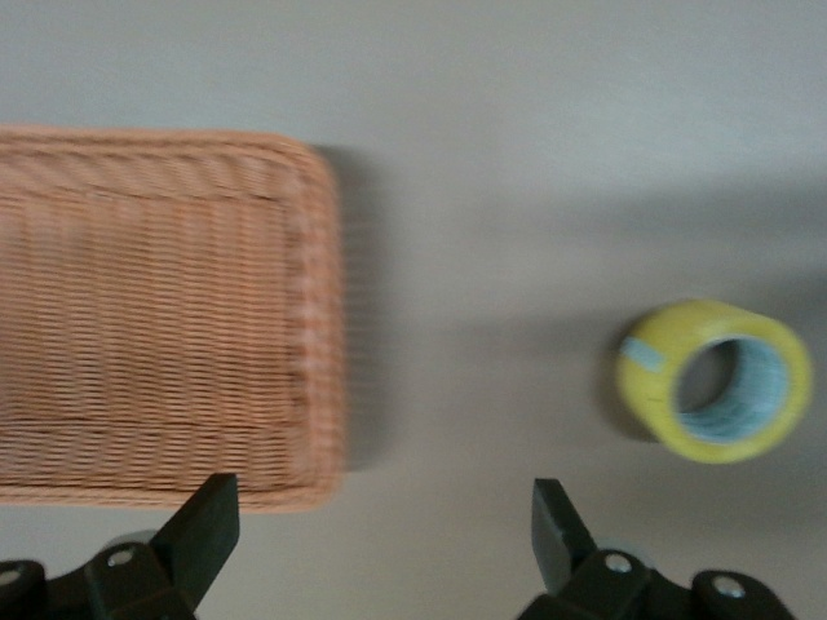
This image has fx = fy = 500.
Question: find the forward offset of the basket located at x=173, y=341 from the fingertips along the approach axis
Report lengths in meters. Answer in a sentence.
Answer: The approach-axis offset between the TCP and the basket located at x=173, y=341 is 0.203 m.

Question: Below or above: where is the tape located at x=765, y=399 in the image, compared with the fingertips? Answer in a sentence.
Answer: The tape located at x=765, y=399 appears above the fingertips in the image.

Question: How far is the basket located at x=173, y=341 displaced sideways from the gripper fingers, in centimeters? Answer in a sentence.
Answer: To be in line with the basket located at x=173, y=341, the fingertips should slide 16.8 cm to the left.

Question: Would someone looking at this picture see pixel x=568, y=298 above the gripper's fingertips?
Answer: Yes.

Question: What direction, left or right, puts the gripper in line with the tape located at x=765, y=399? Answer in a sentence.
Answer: The lateral correction needed for the tape located at x=765, y=399 is to the right.

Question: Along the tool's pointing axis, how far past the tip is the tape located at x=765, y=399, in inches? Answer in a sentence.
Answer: Ignoring sideways offset, the tape located at x=765, y=399 is ahead of the fingertips along the tool axis by 7.3 in.

